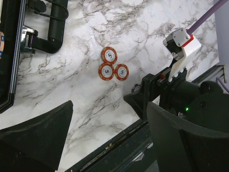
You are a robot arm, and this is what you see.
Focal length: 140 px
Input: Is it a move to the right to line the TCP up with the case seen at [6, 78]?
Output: no
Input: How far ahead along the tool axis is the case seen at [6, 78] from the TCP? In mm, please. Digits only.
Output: 43
